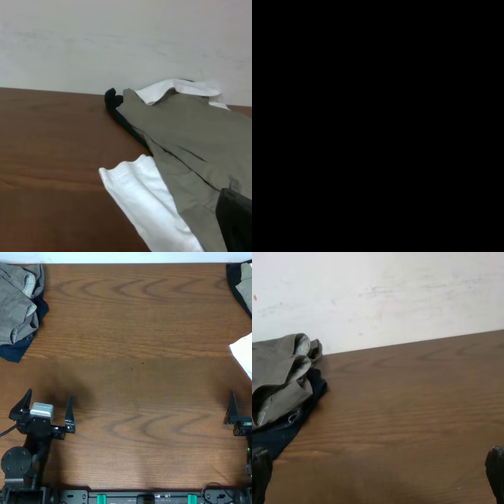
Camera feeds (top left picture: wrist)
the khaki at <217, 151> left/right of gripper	right
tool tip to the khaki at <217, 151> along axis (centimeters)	27.2
